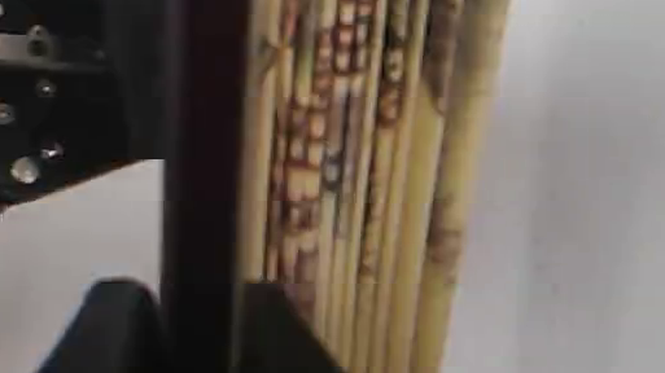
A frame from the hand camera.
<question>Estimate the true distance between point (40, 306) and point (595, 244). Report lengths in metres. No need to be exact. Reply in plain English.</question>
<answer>Just about 0.43 m.</answer>
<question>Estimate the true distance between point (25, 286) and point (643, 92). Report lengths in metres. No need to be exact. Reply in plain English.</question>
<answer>Just about 0.48 m.</answer>
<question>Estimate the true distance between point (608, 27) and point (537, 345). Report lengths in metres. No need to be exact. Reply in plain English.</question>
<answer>Just about 0.08 m.</answer>
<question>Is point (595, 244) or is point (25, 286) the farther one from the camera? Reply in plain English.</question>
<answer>My answer is point (25, 286).</answer>
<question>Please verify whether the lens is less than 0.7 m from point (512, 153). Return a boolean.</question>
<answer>True</answer>
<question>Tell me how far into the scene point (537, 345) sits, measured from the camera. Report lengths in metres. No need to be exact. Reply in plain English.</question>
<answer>Roughly 0.29 m.</answer>
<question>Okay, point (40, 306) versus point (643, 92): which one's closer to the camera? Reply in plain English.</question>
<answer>Should be point (643, 92).</answer>
